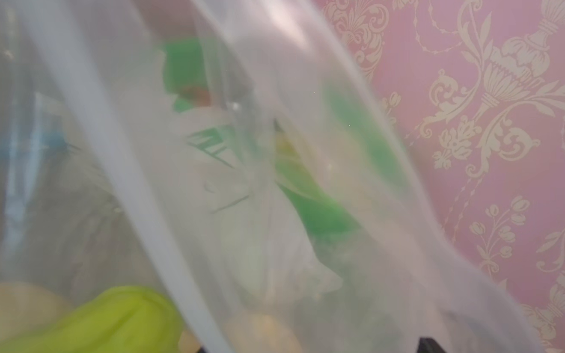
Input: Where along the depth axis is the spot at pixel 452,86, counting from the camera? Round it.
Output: Maybe 44 centimeters.
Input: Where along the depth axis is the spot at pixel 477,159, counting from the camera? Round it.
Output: Maybe 44 centimeters.
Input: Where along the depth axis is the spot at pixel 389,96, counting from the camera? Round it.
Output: Maybe 53 centimeters.
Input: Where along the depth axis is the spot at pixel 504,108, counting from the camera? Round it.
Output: Maybe 40 centimeters.
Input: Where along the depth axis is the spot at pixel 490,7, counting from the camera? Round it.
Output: Maybe 39 centimeters.
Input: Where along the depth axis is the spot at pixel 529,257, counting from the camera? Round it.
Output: Maybe 41 centimeters.
